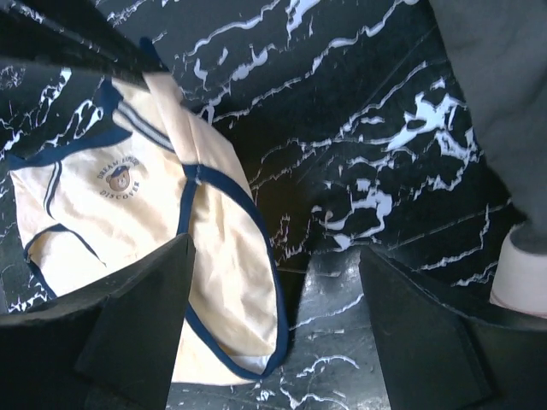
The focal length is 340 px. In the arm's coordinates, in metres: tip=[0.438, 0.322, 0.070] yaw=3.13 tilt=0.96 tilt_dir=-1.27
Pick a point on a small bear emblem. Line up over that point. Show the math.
Small bear emblem: pixel (120, 179)
Spot straight below the gripper: (312, 243)
Gap right in the picture ≈ -0.150 m
Gap up in the picture ≈ 0.045 m
Picture right, in the arm's axes = (cos(yaw), sin(yaw)) = (cos(3.13), sin(3.13)) = (-1.000, 0.012)
Picture up, in the arm's axes = (-sin(yaw), cos(yaw)) = (-0.012, -1.000)
Move = gap right · picture right + gap up · picture up = -0.150 · (-1.000, 0.012) + 0.045 · (-0.012, -1.000) = (0.149, -0.047) m
Target = tip + move = (0.438, 0.322) + (0.149, -0.047) = (0.587, 0.275) m
Length of the move = √(0.149² + (-0.047)²) = 0.156 m
Already lined up (within 0.02 m)? 0.156 ≥ 0.02, so no
